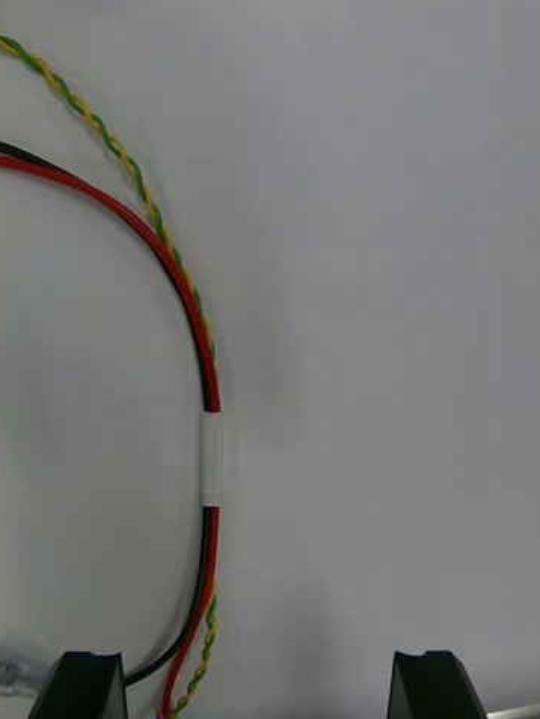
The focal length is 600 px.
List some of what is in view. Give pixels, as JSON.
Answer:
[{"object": "cable", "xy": [207, 472]}]

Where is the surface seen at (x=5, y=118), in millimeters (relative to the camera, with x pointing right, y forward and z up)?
(-52, 118, 48)

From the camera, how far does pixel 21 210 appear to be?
4.81 inches

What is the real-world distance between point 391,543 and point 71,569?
0.080 m

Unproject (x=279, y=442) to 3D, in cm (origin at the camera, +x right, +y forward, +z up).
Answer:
(0.2, 14.1, -2.0)

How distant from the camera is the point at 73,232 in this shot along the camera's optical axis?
0.408 ft

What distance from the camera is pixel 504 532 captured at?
15.5cm

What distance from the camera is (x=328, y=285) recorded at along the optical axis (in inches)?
5.26

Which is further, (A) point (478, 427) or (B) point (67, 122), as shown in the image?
(A) point (478, 427)

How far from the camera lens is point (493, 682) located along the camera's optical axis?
0.546 ft

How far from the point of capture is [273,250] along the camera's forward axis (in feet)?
0.427

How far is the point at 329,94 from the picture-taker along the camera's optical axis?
0.407 feet

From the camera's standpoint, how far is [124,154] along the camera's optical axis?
0.398 feet

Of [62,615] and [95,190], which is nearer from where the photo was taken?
[95,190]

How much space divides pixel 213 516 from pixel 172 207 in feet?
0.237

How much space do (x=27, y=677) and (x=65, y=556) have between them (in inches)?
1.45

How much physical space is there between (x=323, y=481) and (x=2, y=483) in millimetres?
76
